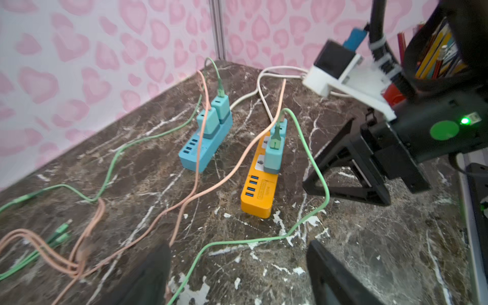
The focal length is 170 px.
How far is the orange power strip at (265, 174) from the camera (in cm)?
27.8
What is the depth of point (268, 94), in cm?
50.5
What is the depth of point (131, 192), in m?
0.315
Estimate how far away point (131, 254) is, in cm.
24.9
